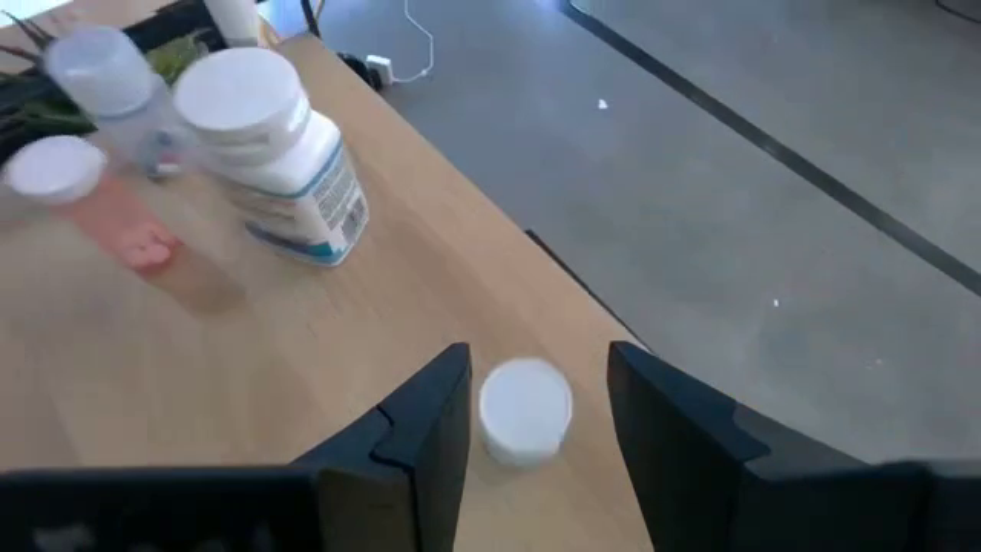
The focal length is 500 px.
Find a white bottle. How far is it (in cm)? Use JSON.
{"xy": [273, 154], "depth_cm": 16.6}
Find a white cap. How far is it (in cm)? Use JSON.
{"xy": [526, 393], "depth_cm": 13.8}
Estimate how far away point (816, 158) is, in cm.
156.9
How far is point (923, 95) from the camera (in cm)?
171.8
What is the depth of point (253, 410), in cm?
19.4
